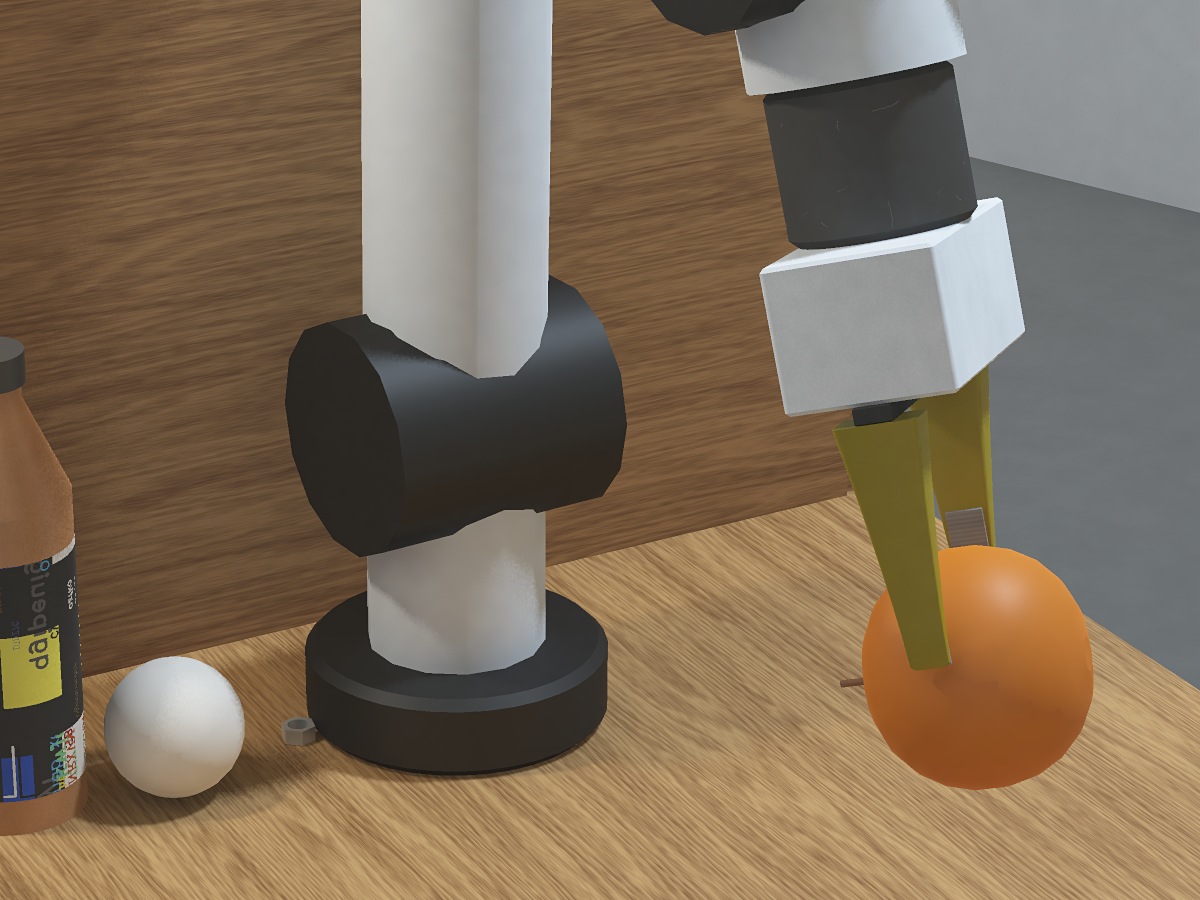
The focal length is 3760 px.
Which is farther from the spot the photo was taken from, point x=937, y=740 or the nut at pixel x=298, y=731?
the nut at pixel x=298, y=731

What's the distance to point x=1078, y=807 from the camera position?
152 centimeters

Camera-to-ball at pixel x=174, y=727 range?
149 centimeters

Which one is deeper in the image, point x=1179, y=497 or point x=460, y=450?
point x=1179, y=497

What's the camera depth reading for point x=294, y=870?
147 centimeters

